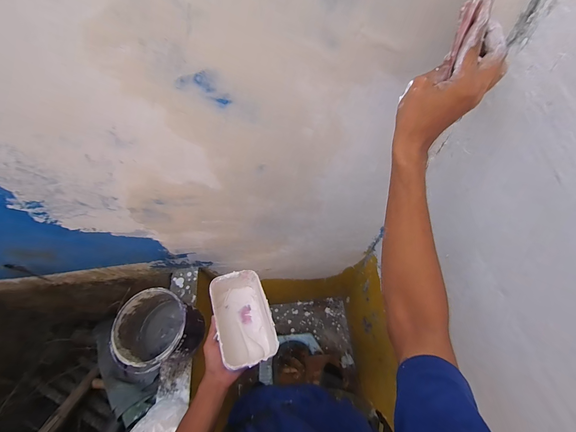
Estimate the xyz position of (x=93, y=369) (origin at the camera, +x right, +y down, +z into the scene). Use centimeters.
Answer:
(-89.1, 70.7, 119.2)

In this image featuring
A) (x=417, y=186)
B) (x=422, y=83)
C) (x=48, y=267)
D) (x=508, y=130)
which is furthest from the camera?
(x=48, y=267)

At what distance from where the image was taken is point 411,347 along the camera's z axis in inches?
12.15

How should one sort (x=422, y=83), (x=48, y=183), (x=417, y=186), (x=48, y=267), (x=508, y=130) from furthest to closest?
(x=48, y=267) → (x=48, y=183) → (x=508, y=130) → (x=417, y=186) → (x=422, y=83)

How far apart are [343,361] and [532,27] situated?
5.126 feet

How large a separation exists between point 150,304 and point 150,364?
213 mm

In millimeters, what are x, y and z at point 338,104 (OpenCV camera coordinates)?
(76, -170, 395)

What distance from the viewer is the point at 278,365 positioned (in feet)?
4.90

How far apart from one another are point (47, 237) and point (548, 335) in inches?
44.27

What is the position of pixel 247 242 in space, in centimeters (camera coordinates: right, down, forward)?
(-12.7, 8.3, 81.0)

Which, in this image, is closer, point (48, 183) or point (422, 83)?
point (422, 83)

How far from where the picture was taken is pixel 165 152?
462mm

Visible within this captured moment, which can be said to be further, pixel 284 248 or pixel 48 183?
pixel 284 248

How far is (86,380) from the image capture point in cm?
113.2

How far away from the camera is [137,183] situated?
528 millimetres

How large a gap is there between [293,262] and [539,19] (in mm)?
871

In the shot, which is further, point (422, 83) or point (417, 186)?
point (417, 186)

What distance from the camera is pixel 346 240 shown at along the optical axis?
852mm

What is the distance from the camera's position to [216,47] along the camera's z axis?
0.32 metres

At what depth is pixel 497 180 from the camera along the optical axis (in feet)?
1.25

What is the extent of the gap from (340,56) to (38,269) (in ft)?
3.56

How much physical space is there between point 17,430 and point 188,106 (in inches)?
63.32

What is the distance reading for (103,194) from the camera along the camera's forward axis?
54.3 cm
